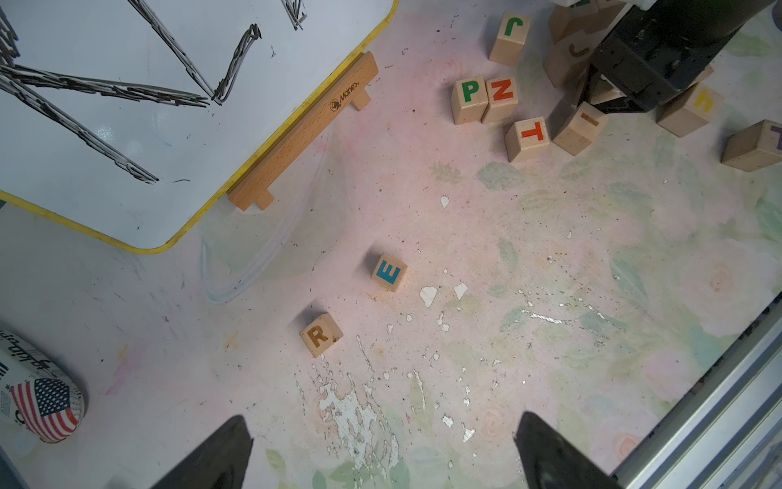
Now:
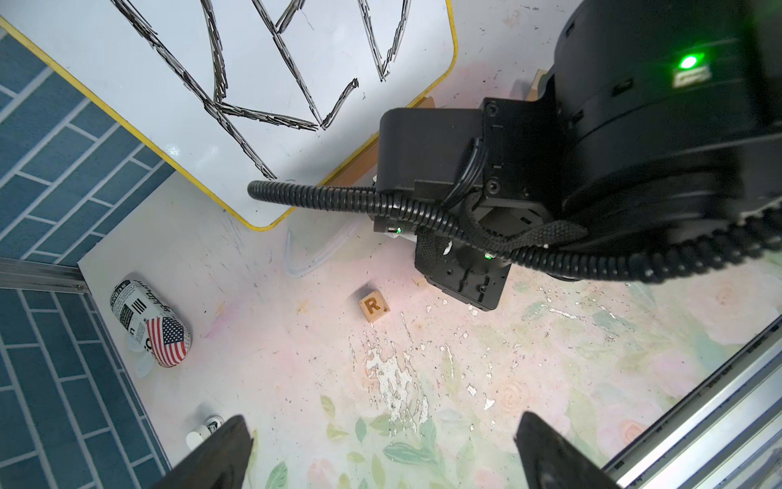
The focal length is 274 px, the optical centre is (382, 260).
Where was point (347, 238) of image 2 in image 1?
[281, 248]
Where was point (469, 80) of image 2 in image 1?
[420, 32]
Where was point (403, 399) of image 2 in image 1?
[367, 442]
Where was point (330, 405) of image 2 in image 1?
[279, 460]
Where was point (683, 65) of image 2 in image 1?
moved
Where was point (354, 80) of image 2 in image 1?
[253, 26]
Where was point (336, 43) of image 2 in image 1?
out of view
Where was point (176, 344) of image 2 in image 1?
[59, 413]
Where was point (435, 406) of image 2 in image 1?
[406, 445]
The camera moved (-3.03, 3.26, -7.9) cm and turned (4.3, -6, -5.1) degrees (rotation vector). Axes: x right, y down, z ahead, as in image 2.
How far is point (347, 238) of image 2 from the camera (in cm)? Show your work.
Match in image 1: (281, 248)
Lens distortion: small
Corrected for the turn = (281, 248) rotated by (-4.3, 6, 5.1) degrees = (313, 261)
Parallax in x = 313 - 347 = -34 px
Pixels from centre = 313 - 382 = -69 px
Depth = (focal length * move right - pixels from centre * move ahead) / parallax = (274 * (-3.03) - (-69) * (-7.9)) / (-34) = (-830.22 - 545.1) / (-34) = -1375.32 / (-34) = 40.5 cm
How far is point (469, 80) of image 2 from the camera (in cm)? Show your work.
Match in image 1: (420, 32)
Lens distortion: small, but non-square pixels can throw off triangulation
Depth: about 41.1 cm
